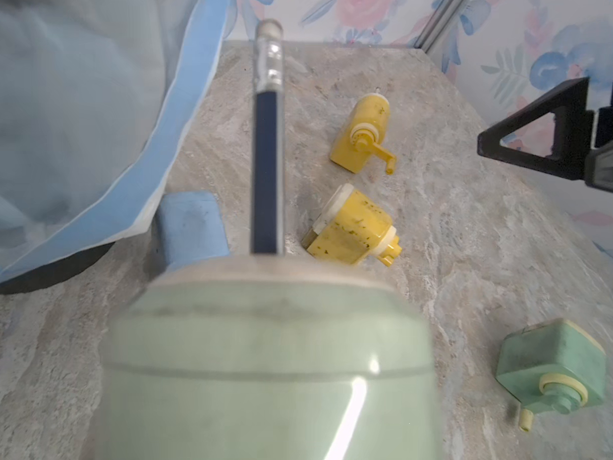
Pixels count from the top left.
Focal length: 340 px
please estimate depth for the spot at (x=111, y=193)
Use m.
0.154 m.
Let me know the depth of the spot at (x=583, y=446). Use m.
0.424 m.
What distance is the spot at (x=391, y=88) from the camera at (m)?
0.665 m.
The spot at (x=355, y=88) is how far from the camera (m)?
0.618 m.
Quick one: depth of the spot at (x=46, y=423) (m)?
0.228 m.
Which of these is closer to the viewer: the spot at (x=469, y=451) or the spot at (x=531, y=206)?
The spot at (x=469, y=451).
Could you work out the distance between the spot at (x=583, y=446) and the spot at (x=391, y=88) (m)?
0.555 m.
